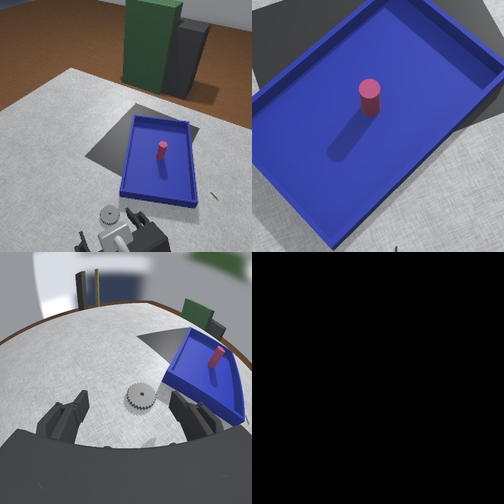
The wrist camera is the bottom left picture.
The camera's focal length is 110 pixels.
Which way is the gear, left or right of the gripper jaws? -> Right, that's it.
Tell me the along-axis distance from the gripper's tips to the cylinder. -> Approx. 10.4 cm.
The tray sideways from the fingers: how far? -> For the tray: 19.7 cm to the right.
I'm trying to aim at the cylinder — tell me the sideways and up/down shift. -> That's 23.3 cm to the right and 5.2 cm up.
In the wrist camera's image, what's the vertical gap between the tray and the gripper's pointing direction? -> Looks like 0.3 cm up.
After a 5 cm push forward along its pointing axis, is the end effector still shy of the tray? (Y/N) -> Y
Is the gear beyond where the jaws end up after a 5 cm advance along their pointing direction? (Y/N) -> N
